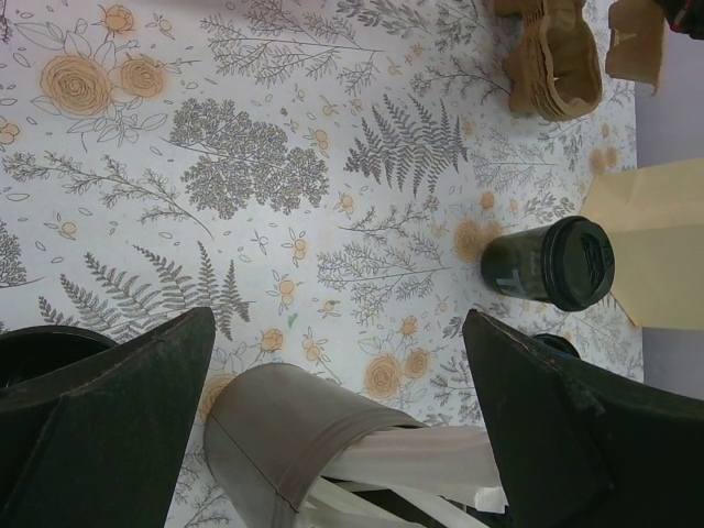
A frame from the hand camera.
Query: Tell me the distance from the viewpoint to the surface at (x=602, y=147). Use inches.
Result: The surface at (x=602, y=147) sits about 23.6 in away.
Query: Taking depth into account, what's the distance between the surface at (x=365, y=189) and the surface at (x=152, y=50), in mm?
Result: Roughly 198 mm.
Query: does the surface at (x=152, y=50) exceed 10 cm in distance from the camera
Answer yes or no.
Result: yes
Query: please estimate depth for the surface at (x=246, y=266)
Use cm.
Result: 33.5 cm.
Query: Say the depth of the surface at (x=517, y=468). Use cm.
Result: Approximately 10.7 cm.
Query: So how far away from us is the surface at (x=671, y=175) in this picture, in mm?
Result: It's 508 mm away.
